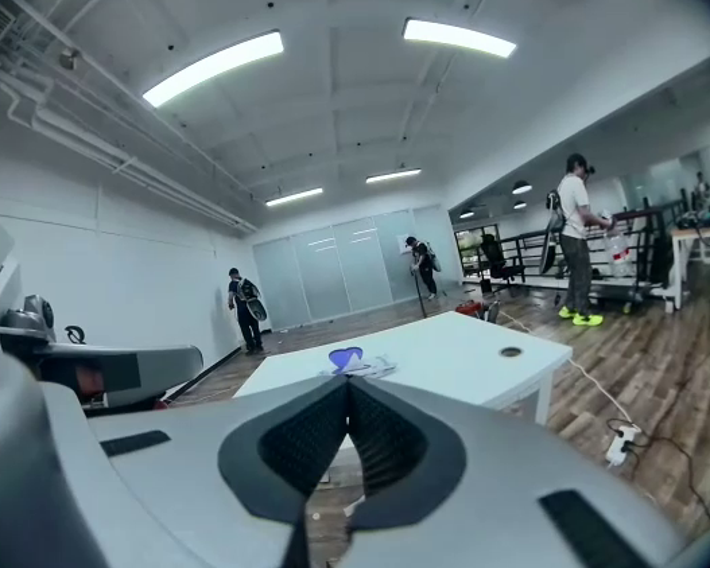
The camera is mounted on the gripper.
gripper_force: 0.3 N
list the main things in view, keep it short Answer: gripper, white table, people, ceiling lights, power strip, office chair
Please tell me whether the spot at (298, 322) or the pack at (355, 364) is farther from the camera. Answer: spot at (298, 322)
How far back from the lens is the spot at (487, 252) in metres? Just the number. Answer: 3.30
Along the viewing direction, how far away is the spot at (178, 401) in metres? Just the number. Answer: 1.77
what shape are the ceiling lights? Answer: They're long, narrow strips.
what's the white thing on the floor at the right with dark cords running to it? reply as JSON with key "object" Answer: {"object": "power strip"}
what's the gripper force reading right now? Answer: The gripper force reads 0.3 N.
